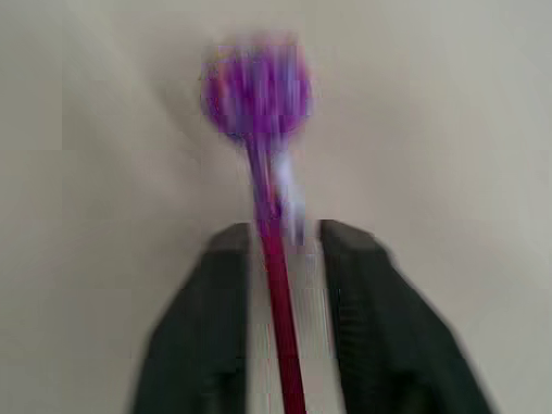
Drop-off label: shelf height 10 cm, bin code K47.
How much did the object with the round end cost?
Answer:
I can't tell its price from a photo.
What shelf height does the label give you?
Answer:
10 cm
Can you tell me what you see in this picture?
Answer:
I see a blurry view of a thin stick-like object with a rounded end, running between my two dark gripper fingers, over a plain pale surface.
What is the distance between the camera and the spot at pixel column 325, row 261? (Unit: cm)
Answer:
9.0
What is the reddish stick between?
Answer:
It is between my two dark gripper fingers.
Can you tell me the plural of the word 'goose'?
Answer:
The plural of 'goose' is 'geese'.
